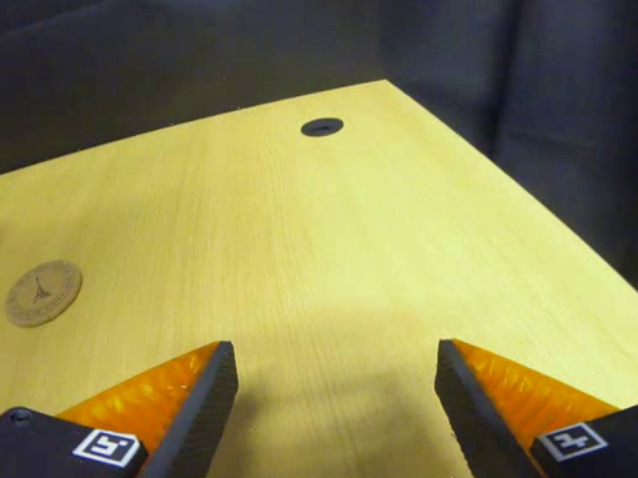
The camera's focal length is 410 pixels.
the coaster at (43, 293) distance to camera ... 0.291 m
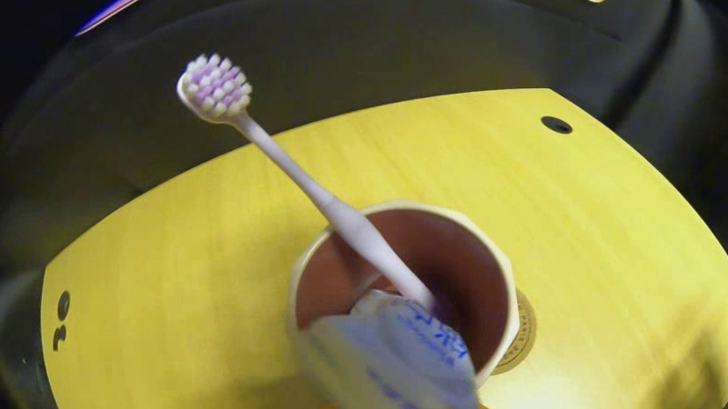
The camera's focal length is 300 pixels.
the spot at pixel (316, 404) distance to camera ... 0.169 m
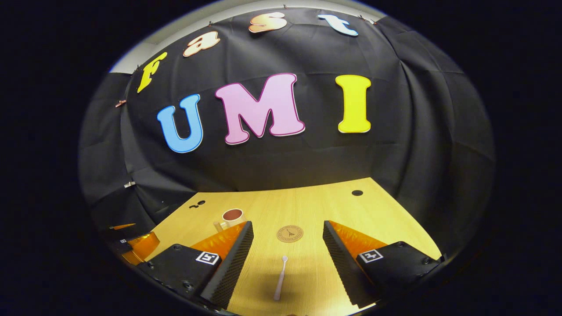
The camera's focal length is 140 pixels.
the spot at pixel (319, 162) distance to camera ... 0.652 m
